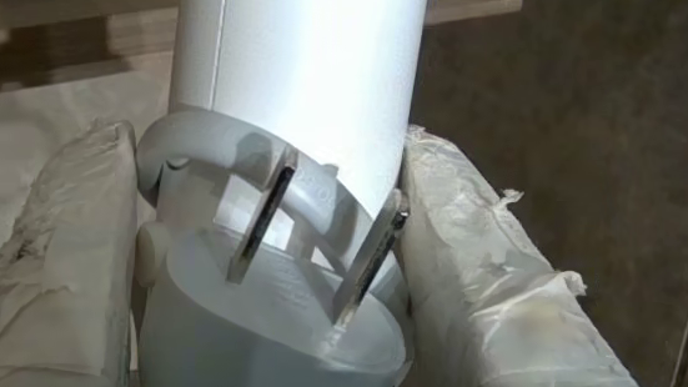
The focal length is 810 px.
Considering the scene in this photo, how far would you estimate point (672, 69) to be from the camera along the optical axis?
0.402 m

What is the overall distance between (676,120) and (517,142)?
104 millimetres

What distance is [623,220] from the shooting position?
1.450ft

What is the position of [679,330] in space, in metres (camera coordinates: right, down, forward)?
(0.161, 0.067, 0.428)

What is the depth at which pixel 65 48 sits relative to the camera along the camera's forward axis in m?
0.266

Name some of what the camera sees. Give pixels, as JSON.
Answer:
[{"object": "small white plastic hair dryer", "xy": [295, 49]}, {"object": "white plug", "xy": [270, 336]}]

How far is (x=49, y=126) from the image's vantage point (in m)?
0.658

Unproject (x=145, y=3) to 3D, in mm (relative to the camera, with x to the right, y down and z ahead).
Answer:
(-74, -71, 292)

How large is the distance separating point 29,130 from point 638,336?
489 millimetres

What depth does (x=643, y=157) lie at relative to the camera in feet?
1.392

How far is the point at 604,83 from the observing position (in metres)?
0.433

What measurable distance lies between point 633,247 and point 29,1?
0.319 metres

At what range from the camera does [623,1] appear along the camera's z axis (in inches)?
16.37

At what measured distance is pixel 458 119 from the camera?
535 millimetres
